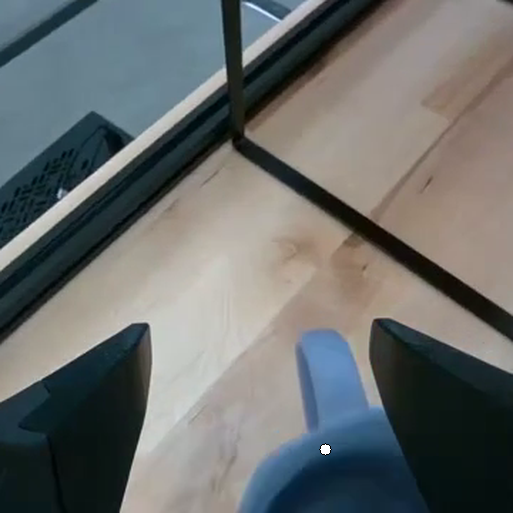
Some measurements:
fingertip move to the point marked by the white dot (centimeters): right by 2, then down by 3, then back by 0
